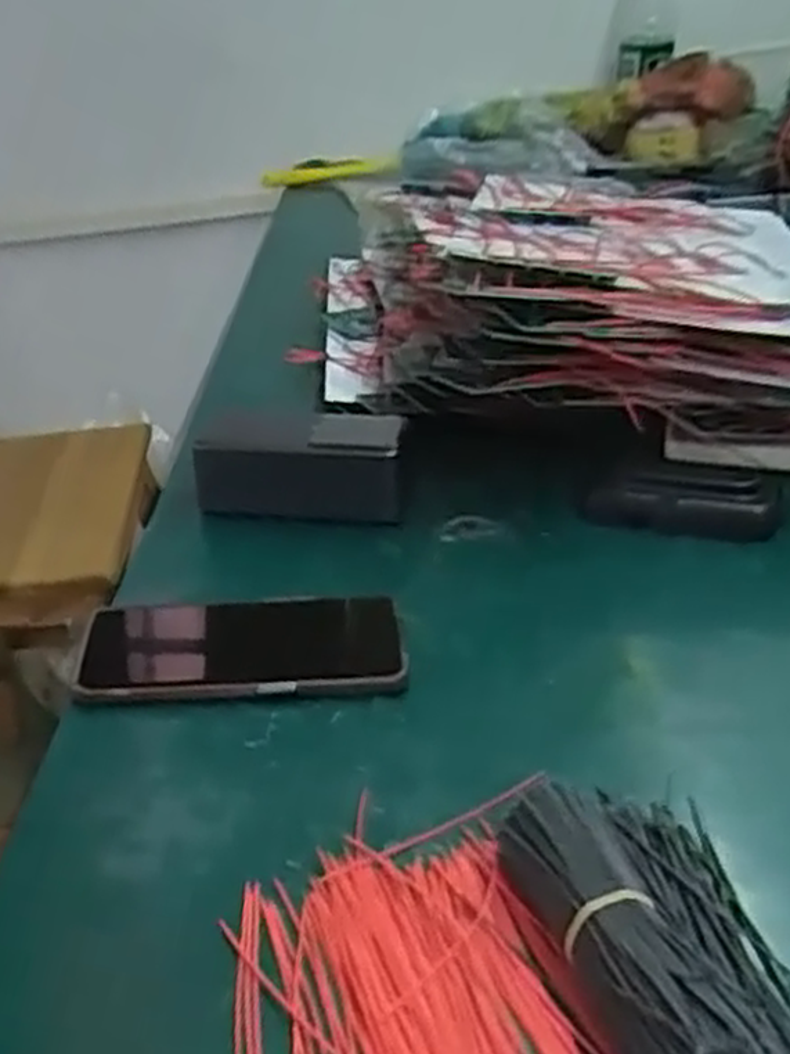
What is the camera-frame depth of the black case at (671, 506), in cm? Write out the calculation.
Edges: (584, 498), (781, 513)
Actual size across the view ~ 11.4 cm
Size in pixels = sqrt((781 - 584)**2 + (513 - 498)**2) = 198 px
Focal length ~ 1090 px
Distance = focal length * actual size / size in pixels = 1090 * 11.4 / 198 = 62.8 cm
